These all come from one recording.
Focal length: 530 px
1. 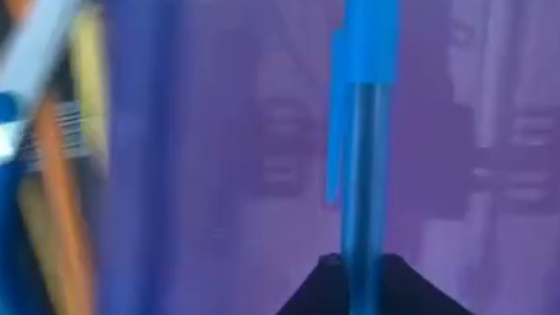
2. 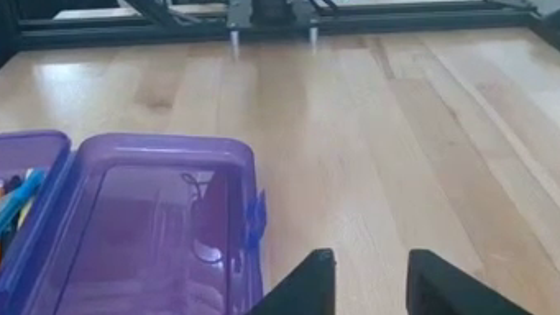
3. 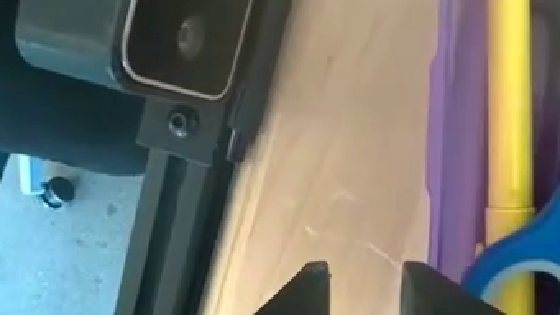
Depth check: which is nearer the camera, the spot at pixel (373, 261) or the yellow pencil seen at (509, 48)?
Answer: yellow pencil seen at (509, 48)
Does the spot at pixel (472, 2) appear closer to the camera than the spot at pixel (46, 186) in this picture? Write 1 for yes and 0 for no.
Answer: 1
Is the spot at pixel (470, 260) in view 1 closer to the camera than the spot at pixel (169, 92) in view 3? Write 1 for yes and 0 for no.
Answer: 0
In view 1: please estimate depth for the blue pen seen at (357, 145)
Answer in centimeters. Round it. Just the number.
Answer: 9
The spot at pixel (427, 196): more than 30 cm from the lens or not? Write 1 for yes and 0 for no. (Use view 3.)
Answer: 0
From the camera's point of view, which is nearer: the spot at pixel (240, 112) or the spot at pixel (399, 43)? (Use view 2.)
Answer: spot at pixel (240, 112)
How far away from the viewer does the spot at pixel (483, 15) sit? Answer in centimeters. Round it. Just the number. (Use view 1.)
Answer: 14
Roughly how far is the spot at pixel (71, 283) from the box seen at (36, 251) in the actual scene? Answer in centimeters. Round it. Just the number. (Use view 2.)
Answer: 3
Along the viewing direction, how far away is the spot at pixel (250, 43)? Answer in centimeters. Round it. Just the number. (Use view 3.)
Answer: 13
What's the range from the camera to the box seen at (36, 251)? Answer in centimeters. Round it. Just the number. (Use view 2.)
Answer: 34
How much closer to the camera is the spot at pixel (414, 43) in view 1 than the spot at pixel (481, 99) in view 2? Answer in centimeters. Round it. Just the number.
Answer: 41
